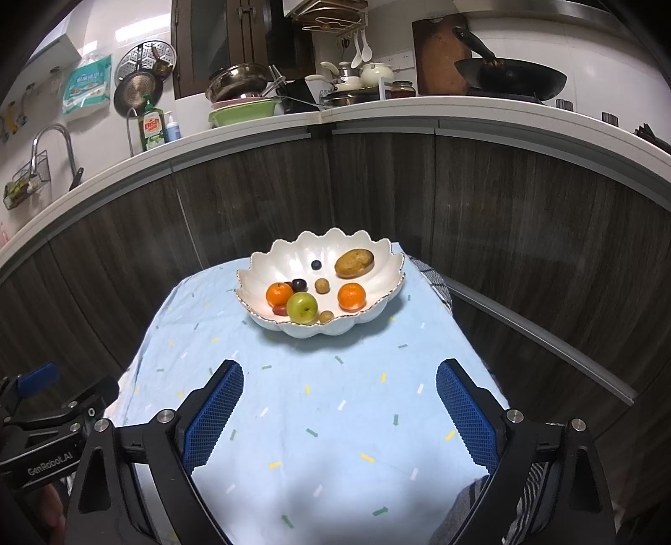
**Width of the brown oval fruit near (357, 262) please.**
approx. 5.1 cm

**The brown oval fruit near (357, 262) is how far from the camera?**
approx. 47.4 cm

**For this photo, is the white scalloped bowl or the light blue cloth closer to the camera?**
the light blue cloth

**how long is the brown oval fruit near (357, 262) actually, not in the image**
approx. 7.8 cm

**What depth does the camera see the green apple at?**
approx. 37.9 cm

